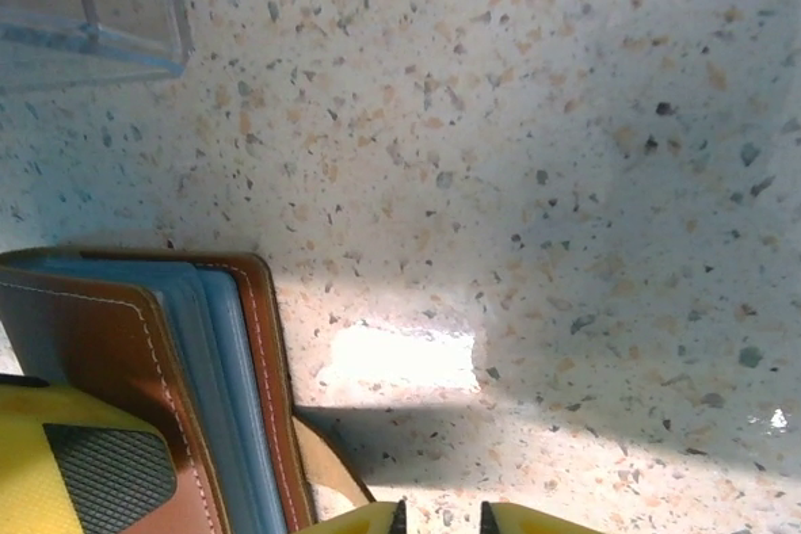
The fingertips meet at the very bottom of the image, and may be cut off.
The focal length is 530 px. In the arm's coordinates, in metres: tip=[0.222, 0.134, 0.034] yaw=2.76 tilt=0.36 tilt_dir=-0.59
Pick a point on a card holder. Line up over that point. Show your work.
Card holder: at (205, 393)
Going straight down, the gripper lands at: (487, 441)
Error right in the image ≈ -0.059 m
Error up in the image ≈ 0.012 m
Image right, in the arm's axes = (cos(yaw), sin(yaw)) = (cos(2.76), sin(2.76)) = (-0.928, 0.372)
Image up, in the arm's axes = (-sin(yaw), cos(yaw)) = (-0.372, -0.928)
Move = error right × image right + error up × image up = -0.059 × (-0.928, 0.372) + 0.012 × (-0.372, -0.928) = (0.050, -0.033) m
New position = tip + move = (0.222, 0.134) + (0.050, -0.033) = (0.272, 0.101) m
Distance to move = √(0.050² + (-0.033)²) = 0.060 m
Already lined up (within 0.02 m)? 0.060 ≥ 0.02, so no
